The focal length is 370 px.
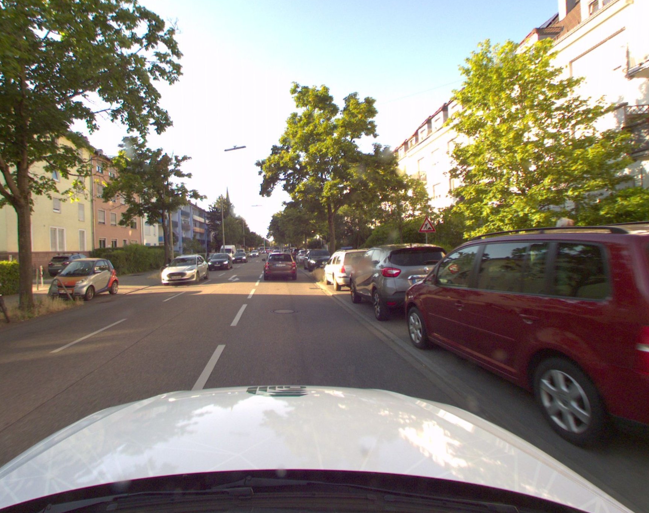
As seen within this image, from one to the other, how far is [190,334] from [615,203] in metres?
13.8

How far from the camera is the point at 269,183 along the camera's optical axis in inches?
745

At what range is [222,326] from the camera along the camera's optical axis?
7273 millimetres

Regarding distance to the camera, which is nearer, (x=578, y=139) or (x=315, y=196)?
(x=578, y=139)

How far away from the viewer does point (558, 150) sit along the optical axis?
1321 centimetres

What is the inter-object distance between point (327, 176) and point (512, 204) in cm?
840

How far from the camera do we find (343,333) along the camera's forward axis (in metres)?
6.79

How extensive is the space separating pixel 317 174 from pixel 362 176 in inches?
115

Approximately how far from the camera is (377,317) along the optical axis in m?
7.84

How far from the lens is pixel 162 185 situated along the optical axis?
22.7 meters

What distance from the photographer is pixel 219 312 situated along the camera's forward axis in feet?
29.1

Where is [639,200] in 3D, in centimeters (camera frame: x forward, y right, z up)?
(1247, 925, 169)

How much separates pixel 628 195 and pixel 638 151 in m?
1.77

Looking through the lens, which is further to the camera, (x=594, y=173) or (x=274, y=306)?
(x=594, y=173)

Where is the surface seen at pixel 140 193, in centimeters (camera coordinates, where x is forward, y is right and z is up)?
(2255, -1222, 407)

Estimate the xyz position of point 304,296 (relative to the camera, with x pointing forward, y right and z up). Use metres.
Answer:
(12.44, -0.76, -1.34)

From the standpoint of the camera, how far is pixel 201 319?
8166 mm

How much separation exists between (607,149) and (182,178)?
21.6 meters

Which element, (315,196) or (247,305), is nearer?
(247,305)

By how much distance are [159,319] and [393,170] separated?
47.4ft

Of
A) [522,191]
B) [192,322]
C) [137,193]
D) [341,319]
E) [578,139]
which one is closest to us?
[192,322]

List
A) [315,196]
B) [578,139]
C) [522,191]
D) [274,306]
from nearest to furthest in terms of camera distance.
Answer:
[274,306] → [578,139] → [522,191] → [315,196]

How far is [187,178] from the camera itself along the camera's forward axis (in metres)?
23.4
